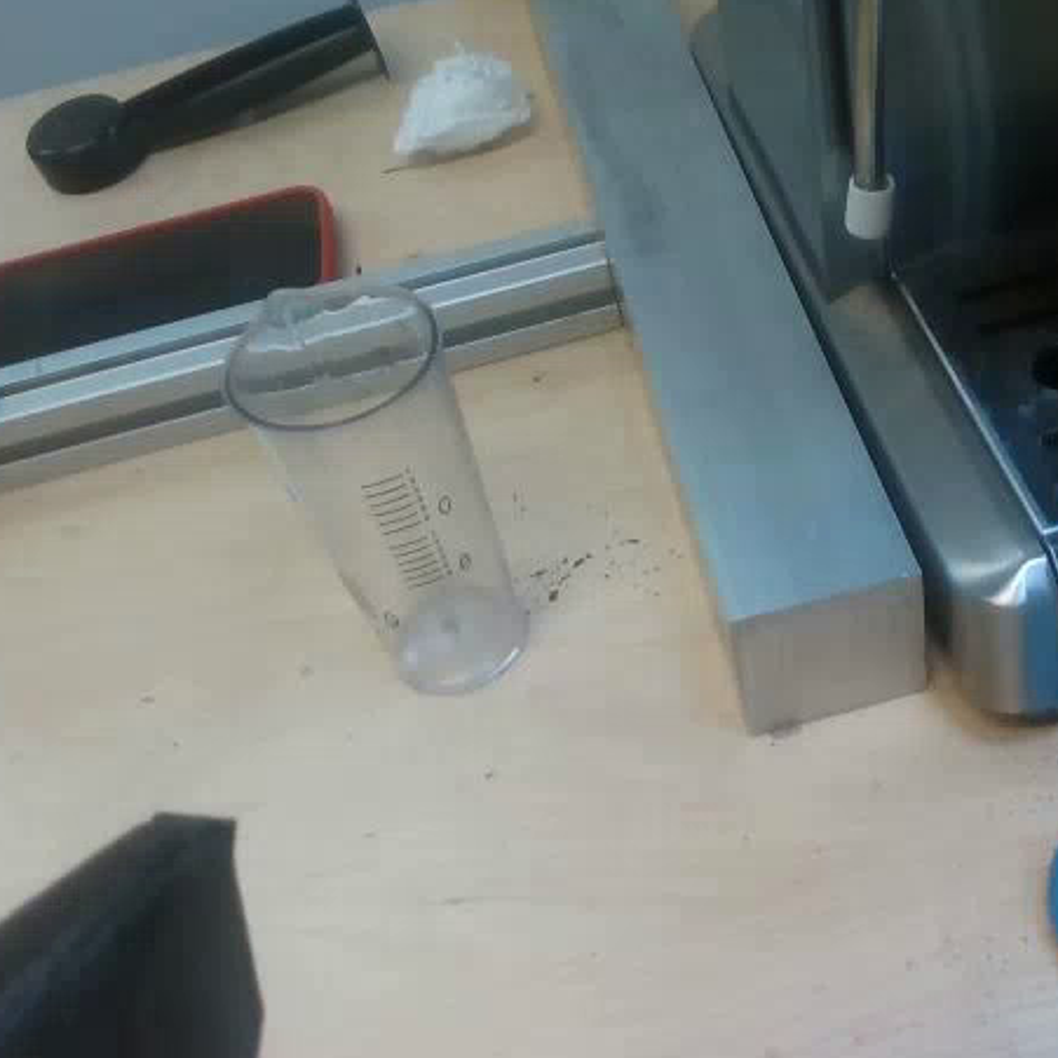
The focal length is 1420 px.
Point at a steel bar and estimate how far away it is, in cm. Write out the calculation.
Pixel: (730, 376)
Opposite edges: (643, 359), (803, 311)
Size in pixels = sqrt((803 - 643)^2 + (359 - 311)^2) = 167 px
True size ≈ 5.0 cm
Distance = focal length * true size / size in pixels = 1420 * 5.0 / 167 = 42.5 cm
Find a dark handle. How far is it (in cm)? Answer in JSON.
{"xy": [191, 92], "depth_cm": 60.9}
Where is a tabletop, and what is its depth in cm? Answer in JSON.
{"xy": [141, 681], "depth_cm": 43.6}
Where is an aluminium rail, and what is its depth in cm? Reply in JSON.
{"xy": [130, 381], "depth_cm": 49.7}
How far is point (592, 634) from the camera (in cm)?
42.4
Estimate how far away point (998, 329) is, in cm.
40.1
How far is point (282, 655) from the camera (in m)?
0.435
